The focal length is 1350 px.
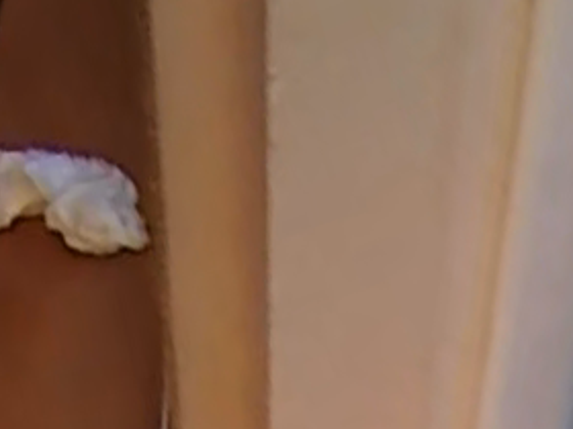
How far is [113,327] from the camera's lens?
1.992 ft

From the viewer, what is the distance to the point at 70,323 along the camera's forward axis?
0.622 metres

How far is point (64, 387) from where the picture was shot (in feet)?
1.975

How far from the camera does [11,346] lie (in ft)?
2.056

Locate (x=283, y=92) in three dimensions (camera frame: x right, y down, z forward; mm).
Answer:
(0, -8, 91)

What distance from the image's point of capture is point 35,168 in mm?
679

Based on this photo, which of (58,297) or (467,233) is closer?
(467,233)

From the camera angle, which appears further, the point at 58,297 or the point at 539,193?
the point at 58,297

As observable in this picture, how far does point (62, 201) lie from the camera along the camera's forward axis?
2.165 feet

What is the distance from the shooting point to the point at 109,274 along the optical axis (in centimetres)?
64.0

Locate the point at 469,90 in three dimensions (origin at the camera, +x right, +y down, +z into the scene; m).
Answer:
(0.013, -0.009, 0.093)

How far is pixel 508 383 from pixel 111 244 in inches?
23.28

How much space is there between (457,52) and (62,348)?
0.545 m

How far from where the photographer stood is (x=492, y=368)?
10.7 cm

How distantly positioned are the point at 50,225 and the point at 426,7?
59.5 centimetres

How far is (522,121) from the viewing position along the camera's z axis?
0.307 ft

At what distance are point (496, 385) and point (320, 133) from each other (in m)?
0.029

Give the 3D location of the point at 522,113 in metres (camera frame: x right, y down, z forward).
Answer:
(0.016, -0.007, 0.093)

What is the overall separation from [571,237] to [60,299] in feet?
1.809
